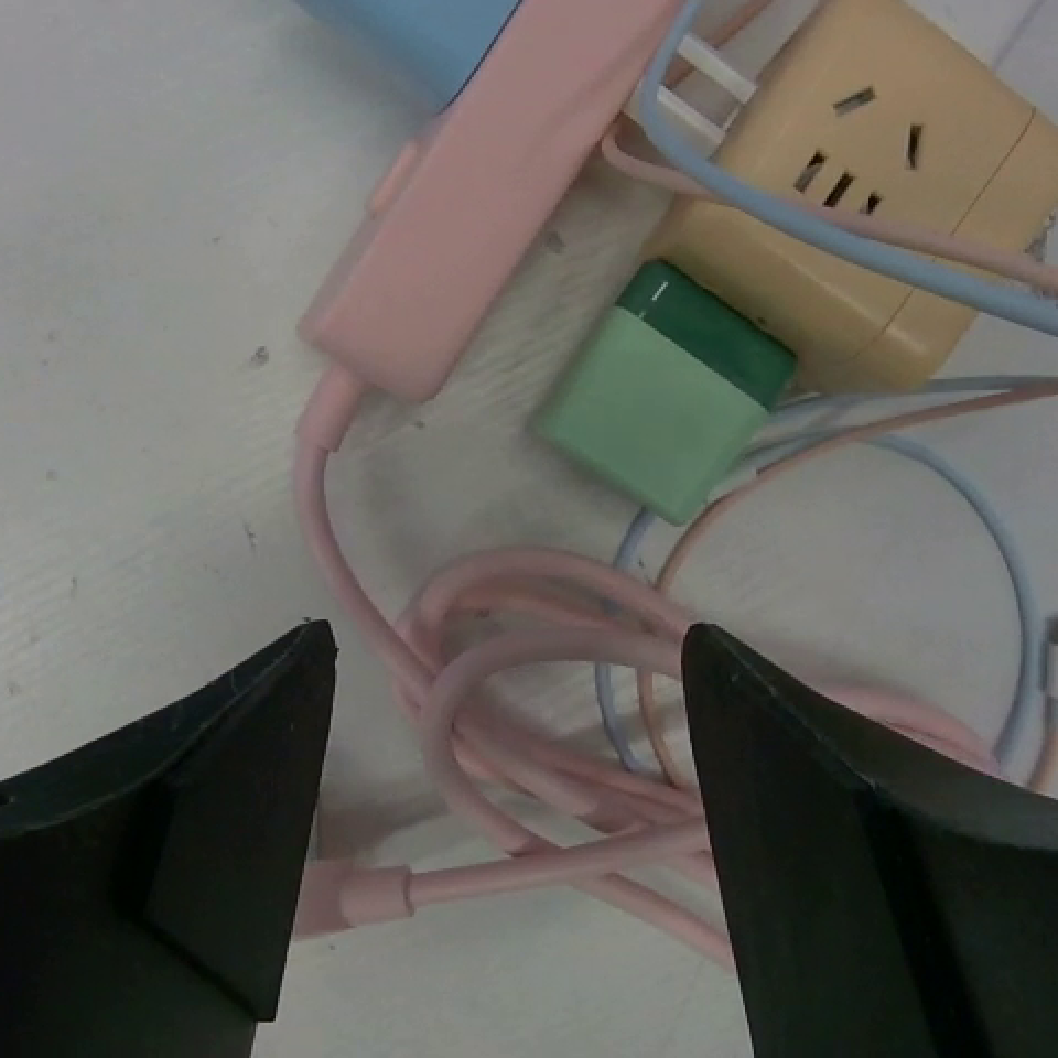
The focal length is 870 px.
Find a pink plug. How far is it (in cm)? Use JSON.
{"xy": [470, 192], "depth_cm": 16.3}
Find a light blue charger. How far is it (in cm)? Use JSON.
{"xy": [437, 42], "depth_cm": 16.0}
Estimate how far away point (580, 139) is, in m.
0.166
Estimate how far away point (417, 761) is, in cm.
21.8
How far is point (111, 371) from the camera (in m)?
0.202
